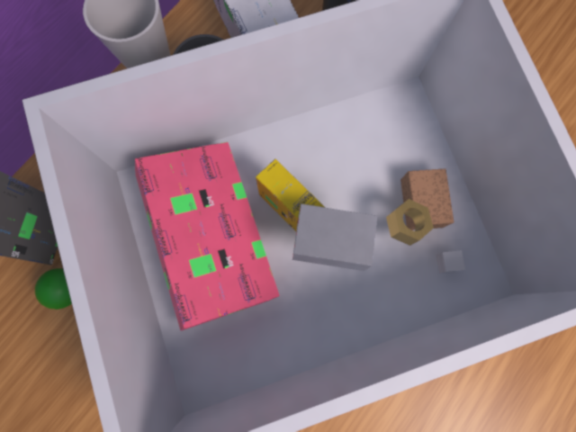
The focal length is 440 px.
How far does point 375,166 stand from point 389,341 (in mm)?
198

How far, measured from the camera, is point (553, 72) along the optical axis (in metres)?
0.549

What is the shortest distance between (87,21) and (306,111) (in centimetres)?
24.8

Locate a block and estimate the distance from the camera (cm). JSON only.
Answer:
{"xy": [335, 238], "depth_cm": 38.5}

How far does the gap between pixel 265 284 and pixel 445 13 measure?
0.315 meters

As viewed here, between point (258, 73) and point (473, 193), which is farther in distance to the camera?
point (473, 193)

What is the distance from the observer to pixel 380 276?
0.492m

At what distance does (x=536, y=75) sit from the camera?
0.360 metres

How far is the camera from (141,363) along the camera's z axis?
1.265ft

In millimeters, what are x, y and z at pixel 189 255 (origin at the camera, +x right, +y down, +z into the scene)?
(-96, 38, 432)

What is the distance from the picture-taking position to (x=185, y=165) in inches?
18.02

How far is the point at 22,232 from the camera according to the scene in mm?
426

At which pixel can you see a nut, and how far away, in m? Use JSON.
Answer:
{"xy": [418, 218], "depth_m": 0.459}

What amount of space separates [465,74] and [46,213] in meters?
0.450

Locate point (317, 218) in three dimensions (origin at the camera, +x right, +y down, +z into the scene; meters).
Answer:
(0.026, 0.002, 0.389)

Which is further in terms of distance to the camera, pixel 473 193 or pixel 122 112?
pixel 473 193

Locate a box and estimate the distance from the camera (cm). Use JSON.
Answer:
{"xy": [283, 193], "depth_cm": 43.2}

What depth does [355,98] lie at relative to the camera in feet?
1.754

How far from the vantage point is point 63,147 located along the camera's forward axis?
0.372m
